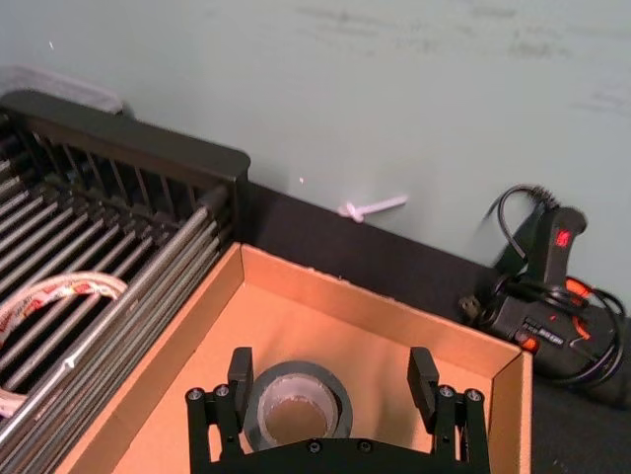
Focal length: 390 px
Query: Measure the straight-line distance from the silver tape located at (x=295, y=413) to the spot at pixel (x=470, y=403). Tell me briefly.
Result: Best guess: 11.8 cm.
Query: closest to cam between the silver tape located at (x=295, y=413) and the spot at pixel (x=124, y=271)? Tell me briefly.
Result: The closer one is the silver tape located at (x=295, y=413).
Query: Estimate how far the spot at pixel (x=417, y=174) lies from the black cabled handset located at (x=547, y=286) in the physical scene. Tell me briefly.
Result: Somewhere around 12.5 cm.
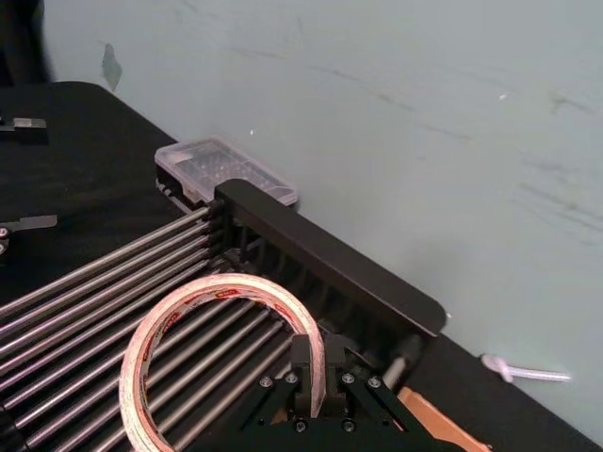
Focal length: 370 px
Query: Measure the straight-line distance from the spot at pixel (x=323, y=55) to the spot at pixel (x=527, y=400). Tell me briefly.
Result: Best guess: 35.0 cm.
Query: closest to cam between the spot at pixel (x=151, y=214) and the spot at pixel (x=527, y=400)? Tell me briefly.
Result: The closer one is the spot at pixel (x=527, y=400).
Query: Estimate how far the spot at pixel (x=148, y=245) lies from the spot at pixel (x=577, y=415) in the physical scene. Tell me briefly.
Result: Somewhere around 37.5 cm.
